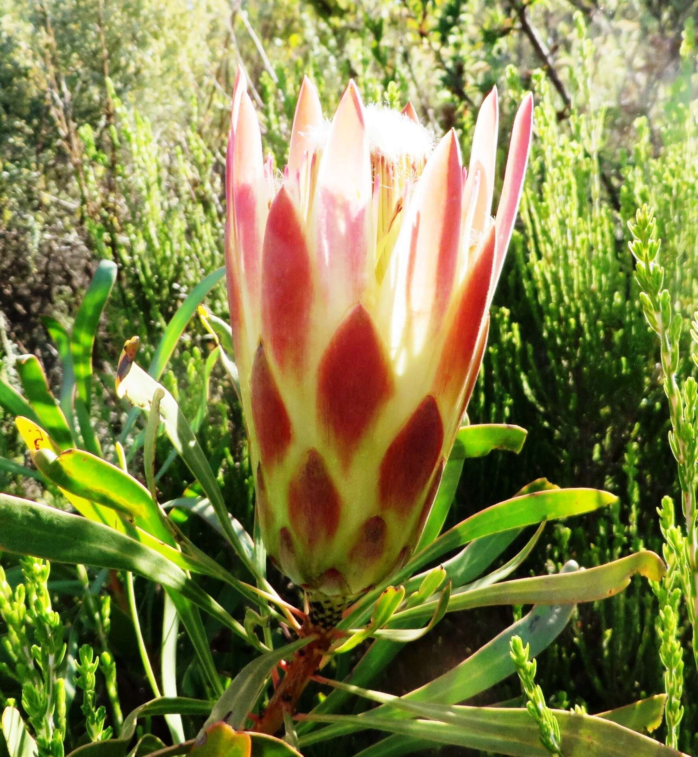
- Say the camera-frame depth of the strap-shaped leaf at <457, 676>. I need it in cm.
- Depth: 24.1 centimetres.
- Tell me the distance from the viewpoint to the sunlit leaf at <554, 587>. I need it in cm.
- 23.1 centimetres or so.
